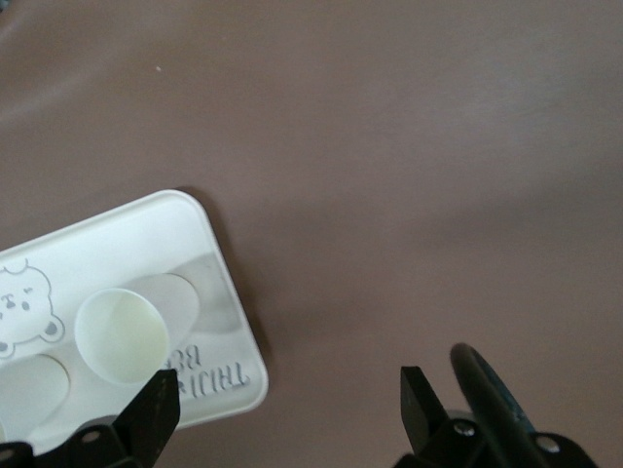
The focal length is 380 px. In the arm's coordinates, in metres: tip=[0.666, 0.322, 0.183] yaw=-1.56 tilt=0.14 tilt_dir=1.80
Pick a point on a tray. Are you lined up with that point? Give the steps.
Tray: at (161, 233)
Where the gripper would land: (326, 272)
Offset right in the picture ≈ -0.154 m
Offset up in the picture ≈ 0.036 m
Picture right, in the arm's axes = (cos(yaw), sin(yaw)) = (cos(-1.56), sin(-1.56)) = (0.011, -1.000)
Picture up, in the arm's axes = (-sin(yaw), cos(yaw)) = (1.000, 0.011)
Move = offset right × picture right + offset up × picture up = -0.154 × (0.011, -1.000) + 0.036 × (1.000, 0.011) = (0.034, 0.154) m
New position = tip + move = (0.666, 0.322) + (0.034, 0.154) = (0.700, 0.476) m
Length of the move = √(0.034² + 0.154²) = 0.158 m
Lined up (within 0.02 m)? 0.158 ≥ 0.02, so no
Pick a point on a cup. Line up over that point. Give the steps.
Cup: at (33, 382)
Where the gripper would land: (326, 272)
Offset right in the picture ≈ -0.302 m
Offset up in the picture ≈ -0.118 m
Picture right, in the arm's axes = (cos(yaw), sin(yaw)) = (cos(-1.56), sin(-1.56)) = (0.011, -1.000)
Picture up, in the arm's axes = (-sin(yaw), cos(yaw)) = (1.000, 0.011)
Move = offset right × picture right + offset up × picture up = -0.302 × (0.011, -1.000) + (-0.118) × (1.000, 0.011) = (-0.121, 0.301) m
New position = tip + move = (0.666, 0.322) + (-0.121, 0.301) = (0.545, 0.623) m
Length of the move = √((-0.121)² + 0.301²) = 0.324 m
Lined up already (within 0.02 m)? 0.324 ≥ 0.02, so no
